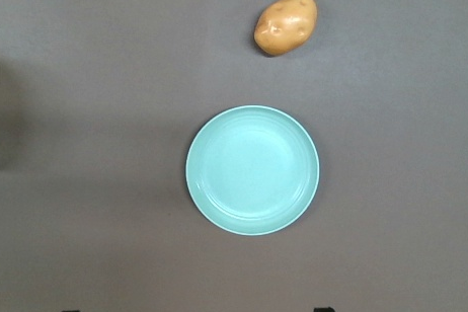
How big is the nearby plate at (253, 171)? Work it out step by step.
Actual span ~ 19.9 cm
Edges: (185, 170), (319, 170)
Span in pixels = 319 - 185 = 134 px
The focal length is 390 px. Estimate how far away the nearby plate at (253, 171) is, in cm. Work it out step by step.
Depth = focal length * actual span / span in pixels = 390 * 19.9 / 134 = 57.9 cm
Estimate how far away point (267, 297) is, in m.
0.643
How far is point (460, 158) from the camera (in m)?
0.586
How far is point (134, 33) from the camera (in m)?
0.566
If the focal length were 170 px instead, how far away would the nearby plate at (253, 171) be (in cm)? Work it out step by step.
Depth = focal length * actual span / span in pixels = 170 * 19.9 / 134 = 25.2 cm
